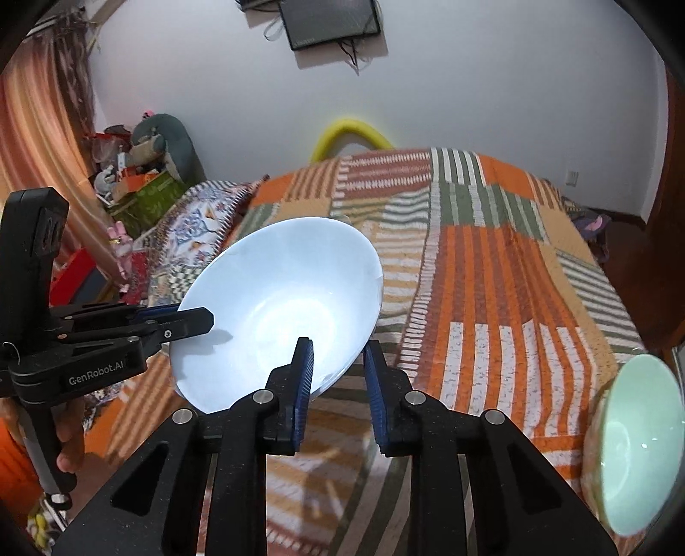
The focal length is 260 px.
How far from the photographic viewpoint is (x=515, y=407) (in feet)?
0.488

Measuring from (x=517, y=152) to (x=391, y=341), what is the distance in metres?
1.346

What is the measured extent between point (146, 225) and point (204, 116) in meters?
0.679

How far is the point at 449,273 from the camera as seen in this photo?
0.919 feet

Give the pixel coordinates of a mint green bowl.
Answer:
[634,445]

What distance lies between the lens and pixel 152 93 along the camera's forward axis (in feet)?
3.222

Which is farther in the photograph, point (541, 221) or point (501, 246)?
point (541, 221)

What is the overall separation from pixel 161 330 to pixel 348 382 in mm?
145

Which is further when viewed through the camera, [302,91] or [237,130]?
[237,130]

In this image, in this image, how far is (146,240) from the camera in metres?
0.677

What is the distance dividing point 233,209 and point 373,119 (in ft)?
2.794

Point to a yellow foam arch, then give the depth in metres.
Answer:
(351, 127), 1.082 metres

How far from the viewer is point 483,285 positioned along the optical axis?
0.837 ft

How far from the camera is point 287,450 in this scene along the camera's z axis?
0.065 m

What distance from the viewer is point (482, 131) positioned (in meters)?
0.959

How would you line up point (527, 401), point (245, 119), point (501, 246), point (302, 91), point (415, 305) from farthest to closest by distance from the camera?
1. point (245, 119)
2. point (302, 91)
3. point (501, 246)
4. point (415, 305)
5. point (527, 401)

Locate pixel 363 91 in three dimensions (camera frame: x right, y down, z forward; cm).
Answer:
(12.6, -87.0, 96.0)

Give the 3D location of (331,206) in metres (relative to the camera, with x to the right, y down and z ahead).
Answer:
(-0.008, -0.153, 0.508)

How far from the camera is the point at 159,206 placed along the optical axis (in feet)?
3.803
